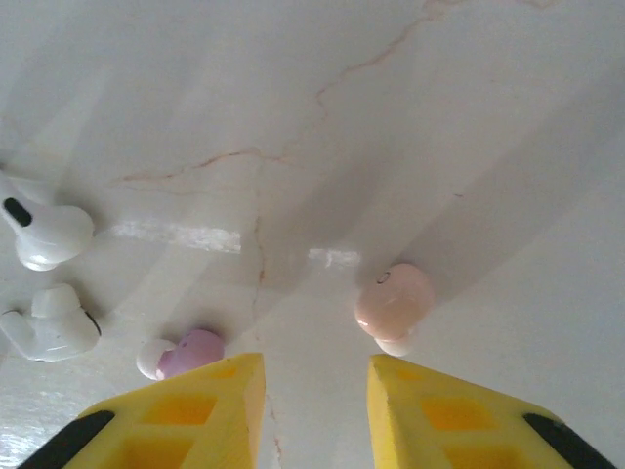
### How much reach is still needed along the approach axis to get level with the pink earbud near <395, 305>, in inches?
0.6 inches in the pointing direction.

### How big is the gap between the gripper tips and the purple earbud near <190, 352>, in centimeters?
My estimate: 3.9 centimeters.

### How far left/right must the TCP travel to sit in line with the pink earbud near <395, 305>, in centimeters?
Just about 2.1 centimeters right.

